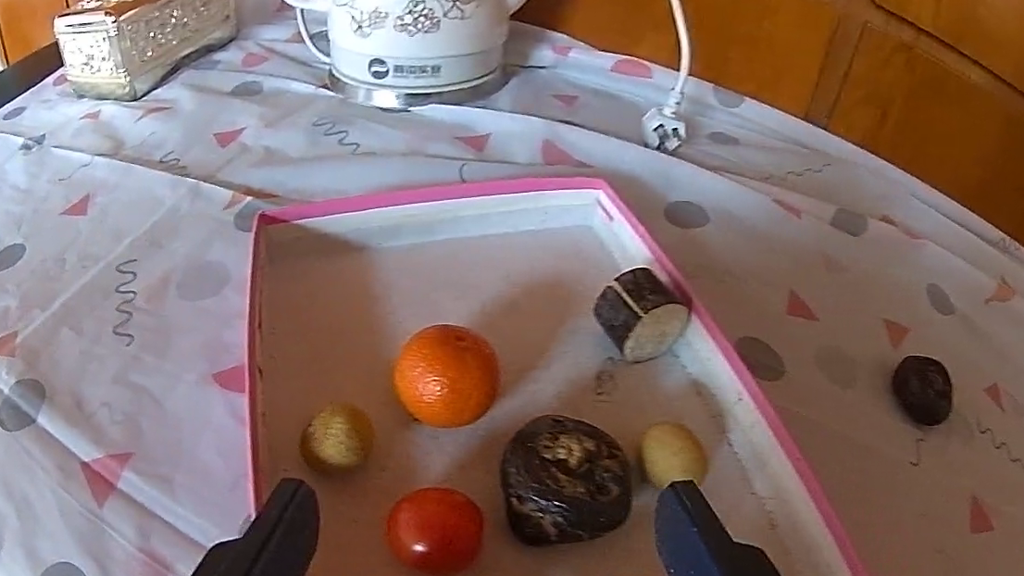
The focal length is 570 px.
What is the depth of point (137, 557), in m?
0.164
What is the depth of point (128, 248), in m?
0.277
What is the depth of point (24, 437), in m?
0.186
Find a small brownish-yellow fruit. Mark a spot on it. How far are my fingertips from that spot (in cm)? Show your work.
Where the fingertips would meet: pixel (483, 482), depth ≈ 13.1 cm
Small brownish-yellow fruit: pixel (337, 437), depth ≈ 18.2 cm
Ahead = object depth - fingertip depth = 18.2 - 13.1 = 5.1 cm
Right of the fingertips ≈ -4.8 cm
Down from the fingertips ≈ -0.1 cm
Total distance = √(ahead² + right² + down²) = √(5.1² + (-4.8)² + (-0.1)²) = 7.0 cm
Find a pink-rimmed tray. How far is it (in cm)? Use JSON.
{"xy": [768, 431], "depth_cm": 19.7}
